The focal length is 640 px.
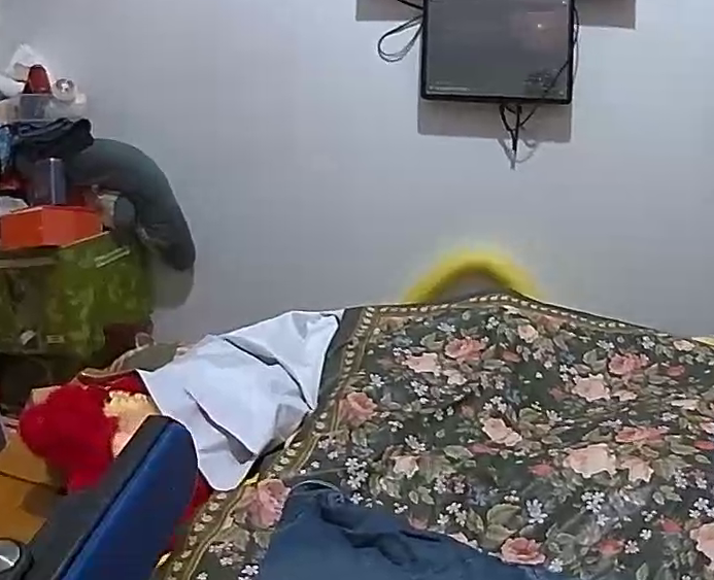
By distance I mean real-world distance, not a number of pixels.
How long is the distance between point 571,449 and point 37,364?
4.913ft

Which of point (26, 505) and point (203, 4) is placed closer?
point (26, 505)

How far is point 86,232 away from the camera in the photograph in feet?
5.23

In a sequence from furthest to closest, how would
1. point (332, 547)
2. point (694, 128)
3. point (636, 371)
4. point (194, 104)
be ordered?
point (194, 104)
point (694, 128)
point (636, 371)
point (332, 547)

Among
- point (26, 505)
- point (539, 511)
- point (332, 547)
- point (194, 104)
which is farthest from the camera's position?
point (194, 104)

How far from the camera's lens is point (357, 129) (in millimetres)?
1725

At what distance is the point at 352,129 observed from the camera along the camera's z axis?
68.01 inches

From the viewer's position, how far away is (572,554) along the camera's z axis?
1.817ft

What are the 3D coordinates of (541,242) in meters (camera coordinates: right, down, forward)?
(0.512, -0.130, 1.707)

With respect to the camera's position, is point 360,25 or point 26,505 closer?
point 26,505

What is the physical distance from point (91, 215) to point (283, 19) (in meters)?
0.77

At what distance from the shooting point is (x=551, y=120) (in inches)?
63.29

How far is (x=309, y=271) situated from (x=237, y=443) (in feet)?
3.65

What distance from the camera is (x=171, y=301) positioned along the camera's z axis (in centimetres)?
198.2

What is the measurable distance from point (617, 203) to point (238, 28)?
1.20 metres

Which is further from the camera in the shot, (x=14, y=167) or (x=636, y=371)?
(x=14, y=167)

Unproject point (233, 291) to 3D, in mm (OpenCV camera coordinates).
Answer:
(-382, 6, 1930)

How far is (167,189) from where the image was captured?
175.1 centimetres

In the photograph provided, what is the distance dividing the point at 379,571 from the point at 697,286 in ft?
5.03

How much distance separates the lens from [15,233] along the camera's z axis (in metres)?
1.45

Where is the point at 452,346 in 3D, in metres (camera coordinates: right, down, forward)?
(0.147, 0.088, 0.974)

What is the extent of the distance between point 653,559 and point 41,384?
5.383ft

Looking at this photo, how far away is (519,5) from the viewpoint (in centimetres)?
147.7
